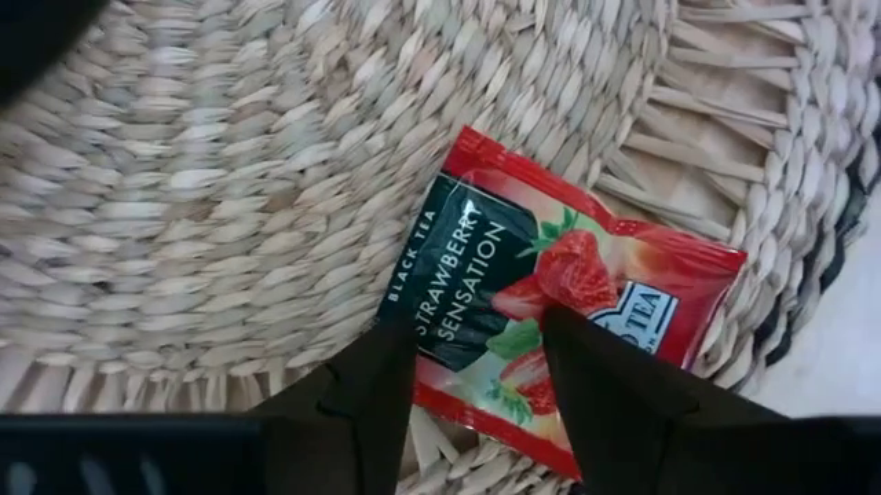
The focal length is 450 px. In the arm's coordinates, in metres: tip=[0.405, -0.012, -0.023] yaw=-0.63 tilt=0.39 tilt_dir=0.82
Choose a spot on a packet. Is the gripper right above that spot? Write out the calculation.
Packet: at (518, 245)
Going straight down, the gripper lands at: (484, 329)
Gap right in the image ≈ 0.007 m
Gap up in the image ≈ 0.021 m
Image right, in the arm's axes = (cos(yaw), sin(yaw)) = (cos(-0.63), sin(-0.63)) = (0.808, -0.589)
Image up, in the arm's axes = (-sin(yaw), cos(yaw)) = (0.589, 0.808)
Move = gap right × image right + gap up × image up = 0.007 × (0.808, -0.589) + 0.021 × (0.589, 0.808) = (0.018, 0.013) m
Target = tip + move = (0.405, -0.012) + (0.018, 0.013) = (0.423, 0.001) m
Length of the move = √(0.018² + 0.013²) = 0.022 m
Lined up (within 0.02 m)? 0.022 ≥ 0.02, so no
